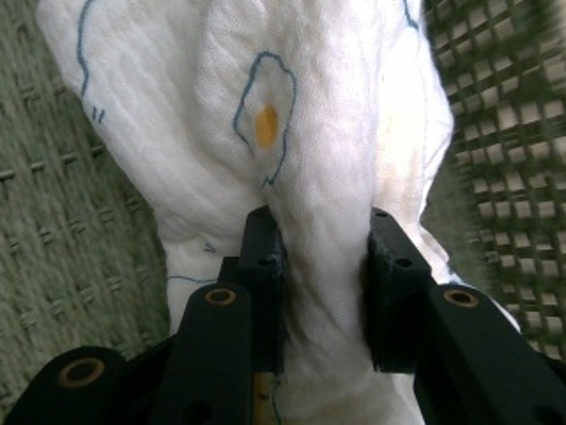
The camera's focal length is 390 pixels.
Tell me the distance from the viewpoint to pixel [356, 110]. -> 82mm.
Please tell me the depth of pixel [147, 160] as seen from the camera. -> 96mm.
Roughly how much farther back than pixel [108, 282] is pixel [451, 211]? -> 49mm.
